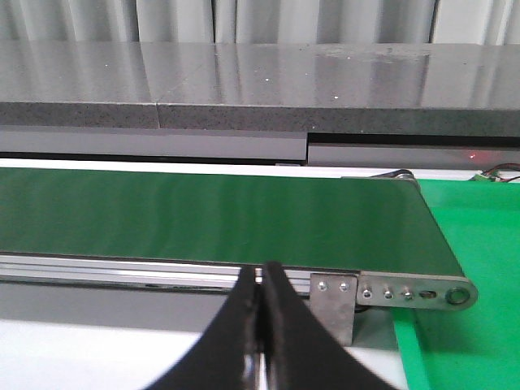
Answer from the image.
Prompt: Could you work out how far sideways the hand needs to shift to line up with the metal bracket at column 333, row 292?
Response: Right: 53 mm

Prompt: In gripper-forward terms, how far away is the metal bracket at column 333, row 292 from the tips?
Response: 146 mm

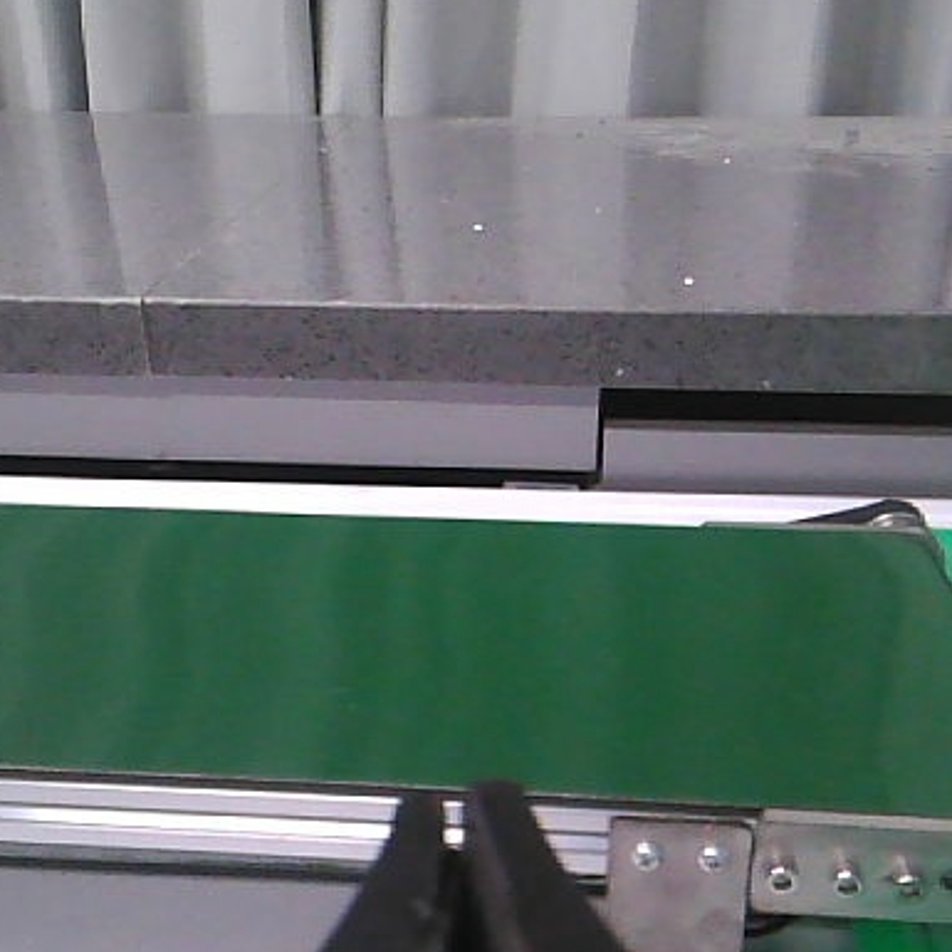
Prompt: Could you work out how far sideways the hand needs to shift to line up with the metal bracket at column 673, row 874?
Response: Right: 51 mm

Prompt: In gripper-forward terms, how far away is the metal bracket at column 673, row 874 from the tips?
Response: 147 mm

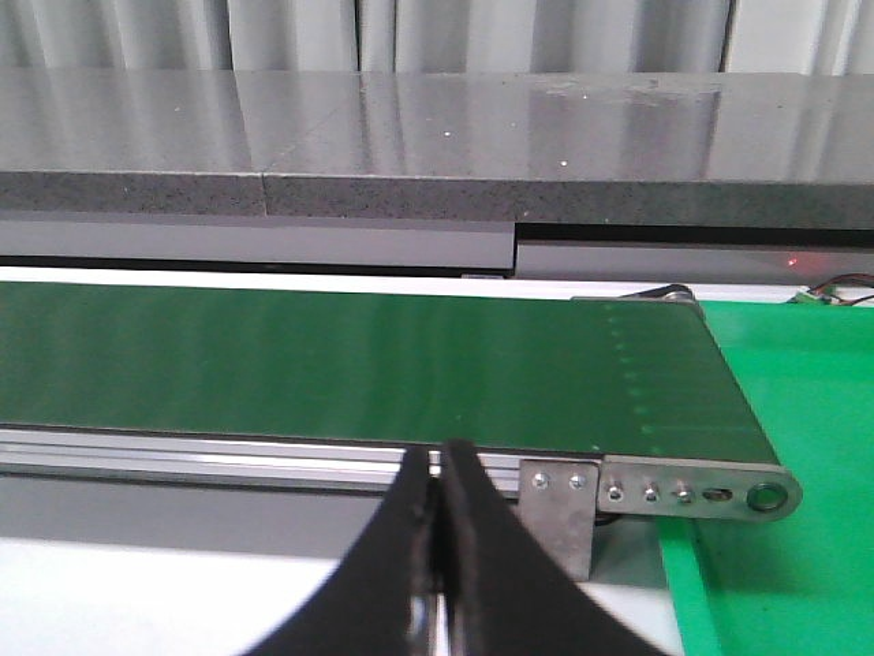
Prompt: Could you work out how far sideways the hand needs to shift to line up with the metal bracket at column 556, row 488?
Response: Right: 51 mm

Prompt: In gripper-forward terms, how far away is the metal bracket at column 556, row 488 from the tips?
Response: 147 mm

